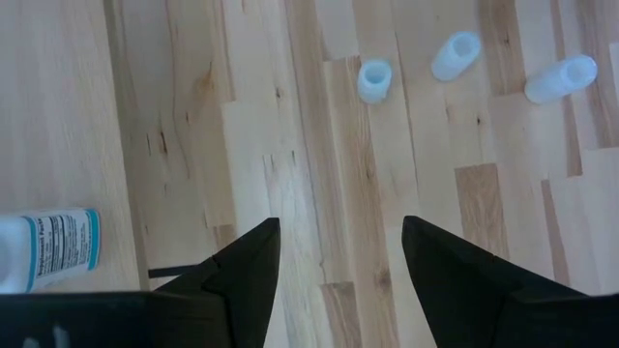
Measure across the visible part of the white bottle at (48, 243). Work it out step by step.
Actual size ≈ 4.8 cm
Edges: (46, 211), (51, 282)
Size in pixels = √((51 - 46)² + (282 - 211)²) = 71 px
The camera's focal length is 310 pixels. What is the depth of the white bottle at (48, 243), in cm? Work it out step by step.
Distance = focal length · actual size / size in pixels = 310 · 4.8 / 71 = 21.0 cm
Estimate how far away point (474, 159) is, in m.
0.354
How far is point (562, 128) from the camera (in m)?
0.344
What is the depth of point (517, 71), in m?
0.349
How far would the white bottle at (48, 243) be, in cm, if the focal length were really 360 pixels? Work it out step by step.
Distance = focal length · actual size / size in pixels = 360 · 4.8 / 71 = 24.3 cm
